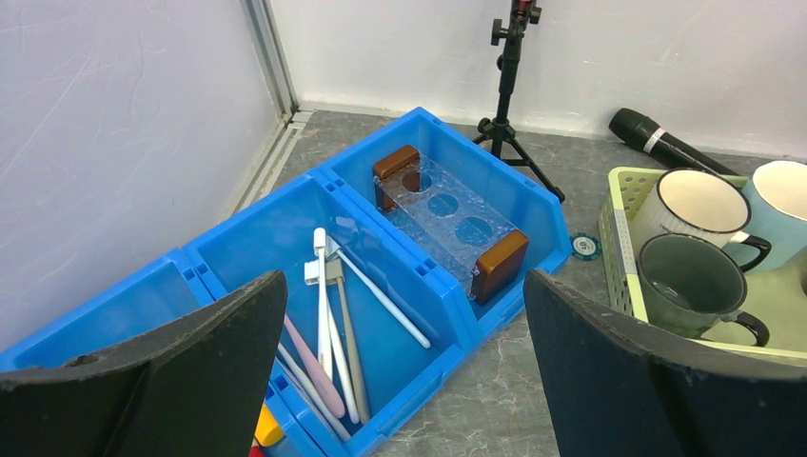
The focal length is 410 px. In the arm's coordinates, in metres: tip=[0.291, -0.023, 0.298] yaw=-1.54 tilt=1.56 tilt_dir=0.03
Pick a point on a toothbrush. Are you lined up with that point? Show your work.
Toothbrush: pixel (324, 338)
Where the gripper would land if lowered vertically: (411, 448)
Error right in the picture ~ -0.088 m
Error up in the picture ~ 0.100 m
Picture right, in the arm's axes = (cos(yaw), sin(yaw)) = (cos(-1.54), sin(-1.54)) = (0.031, -1.000)
Picture up, in the arm's axes = (-sin(yaw), cos(yaw)) = (1.000, 0.031)
Move = error right * picture right + error up * picture up = -0.088 * (0.031, -1.000) + 0.100 * (1.000, 0.031) = (0.097, 0.091) m
New position = tip + move = (0.291, -0.023) + (0.097, 0.091) = (0.388, 0.068) m
Length of the move = sqrt(0.097**2 + 0.091**2) = 0.133 m
Lined up (within 0.02 m)? 0.133 >= 0.02, so no
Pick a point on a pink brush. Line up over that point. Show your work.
Pink brush: pixel (324, 386)
Where the gripper would land if lowered vertically: (411, 448)
Error right in the picture ~ -0.081 m
Error up in the picture ~ 0.052 m
Picture right, in the arm's axes = (cos(yaw), sin(yaw)) = (cos(-1.54), sin(-1.54)) = (0.031, -1.000)
Picture up, in the arm's axes = (-sin(yaw), cos(yaw)) = (1.000, 0.031)
Move = error right * picture right + error up * picture up = -0.081 * (0.031, -1.000) + 0.052 * (1.000, 0.031) = (0.049, 0.083) m
New position = tip + move = (0.291, -0.023) + (0.049, 0.083) = (0.340, 0.060) m
Length of the move = sqrt(0.049**2 + 0.083**2) = 0.096 m
Lined up before moving (within 0.02 m)? 0.096 >= 0.02, so no
